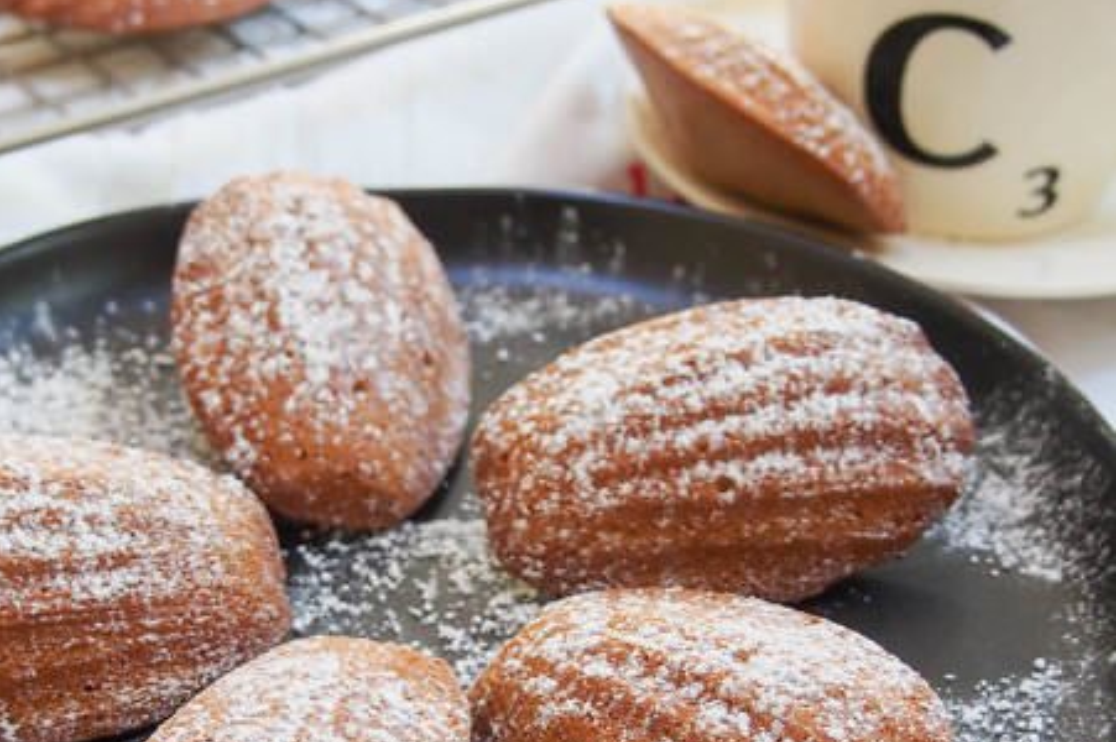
(1) please estimate depth for the letter c on mug
Use m. Tell me briefly.
Solution: Estimated at 0.557 m.
(2) please estimate depth for the shell-shaped cookie at column 726, row 451
Use m. Tell me briefly.
Solution: Estimated at 0.462 m.
(3) Longest visible extent of the shell-shaped cookie at column 726, row 451 in m? Tell me briefly.
Solution: About 0.077 m.
(4) What's the grasp width for the shell-shaped cookie at column 726, row 451 in m? Tell me briefly.
Solution: 0.045 m, roughly.
(5) Work out how far the shell-shaped cookie at column 726, row 451 is from the letter c on mug at column 894, row 72. Use m. Tell me briefly.
Solution: Approximately 0.124 m.
(6) How wide is the letter c on mug, for grasping purposes in m? Tell me briefly.
Solution: Probably around 0.028 m.
